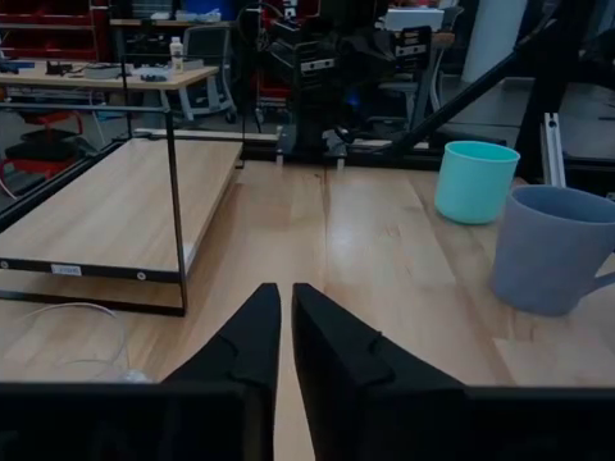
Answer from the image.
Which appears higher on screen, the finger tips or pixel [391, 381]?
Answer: the finger tips
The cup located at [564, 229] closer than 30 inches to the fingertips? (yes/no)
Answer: yes
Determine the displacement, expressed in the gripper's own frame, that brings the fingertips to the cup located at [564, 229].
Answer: right by 9.8 inches, down by 2.3 inches, forward by 9.0 inches
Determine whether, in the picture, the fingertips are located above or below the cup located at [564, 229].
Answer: below
